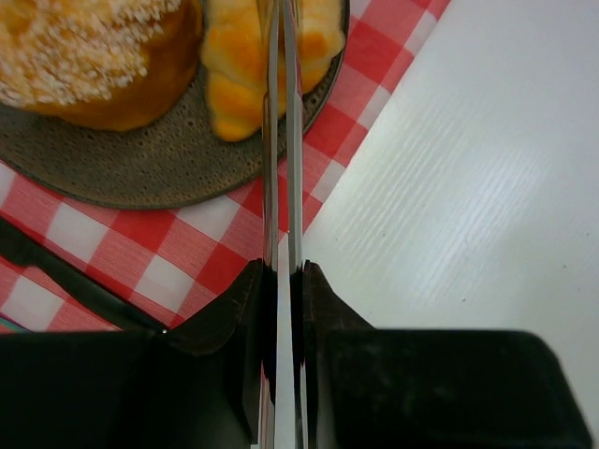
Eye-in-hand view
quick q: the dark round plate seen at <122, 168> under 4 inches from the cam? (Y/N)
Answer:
N.
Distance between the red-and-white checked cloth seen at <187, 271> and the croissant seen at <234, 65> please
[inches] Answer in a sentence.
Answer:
That's roughly 5.1 inches.
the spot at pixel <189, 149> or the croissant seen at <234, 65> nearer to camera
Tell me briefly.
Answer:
Looks like the croissant seen at <234, 65>.
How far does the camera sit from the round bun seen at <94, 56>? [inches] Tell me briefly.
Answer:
Close to 6.0 inches.
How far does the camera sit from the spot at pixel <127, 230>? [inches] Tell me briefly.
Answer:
Roughly 9.1 inches.
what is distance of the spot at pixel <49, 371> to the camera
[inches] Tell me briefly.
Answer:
Approximately 1.3 inches.
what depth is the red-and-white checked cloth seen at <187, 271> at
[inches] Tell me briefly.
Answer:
Close to 9.3 inches.
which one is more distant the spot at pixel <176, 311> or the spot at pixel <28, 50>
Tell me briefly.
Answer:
Probably the spot at pixel <176, 311>.
